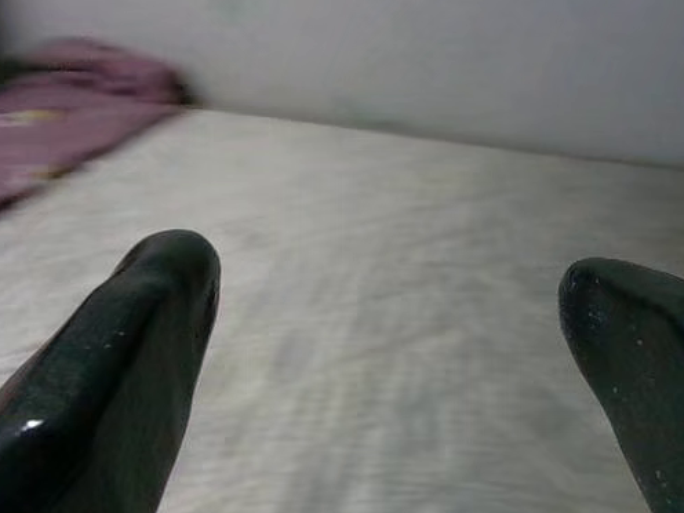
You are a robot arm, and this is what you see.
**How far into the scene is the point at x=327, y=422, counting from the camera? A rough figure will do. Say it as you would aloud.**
Fifty-eight centimetres.

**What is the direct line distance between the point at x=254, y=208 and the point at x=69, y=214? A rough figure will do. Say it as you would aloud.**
Thirty centimetres.

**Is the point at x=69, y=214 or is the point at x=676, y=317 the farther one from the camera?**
The point at x=69, y=214.

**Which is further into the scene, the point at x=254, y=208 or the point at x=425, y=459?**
The point at x=254, y=208.

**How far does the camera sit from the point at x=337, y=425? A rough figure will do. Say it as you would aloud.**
Fifty-eight centimetres.

